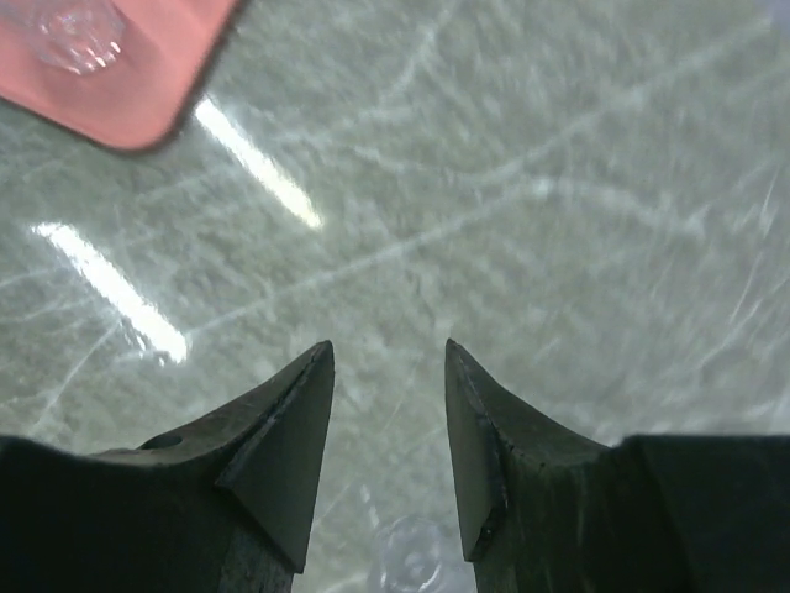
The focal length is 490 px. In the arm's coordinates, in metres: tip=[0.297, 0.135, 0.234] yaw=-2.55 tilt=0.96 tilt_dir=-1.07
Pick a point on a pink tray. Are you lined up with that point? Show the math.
Pink tray: at (125, 105)
Spot straight below the gripper: (363, 340)
Gap right in the image ≈ -0.176 m
Gap up in the image ≈ 0.171 m
Image right, in the arm's axes = (cos(yaw), sin(yaw)) = (cos(-2.55), sin(-2.55)) = (-0.830, -0.558)
Image up, in the arm's axes = (-sin(yaw), cos(yaw)) = (0.558, -0.830)
Move = gap right · image right + gap up · image up = -0.176 · (-0.830, -0.558) + 0.171 · (0.558, -0.830) = (0.241, -0.044) m
New position = tip + move = (0.297, 0.135) + (0.241, -0.044) = (0.538, 0.091) m
Length of the move = √(0.241² + (-0.044)²) = 0.245 m
Lined up (within 0.02 m)? 0.245 ≥ 0.02, so no
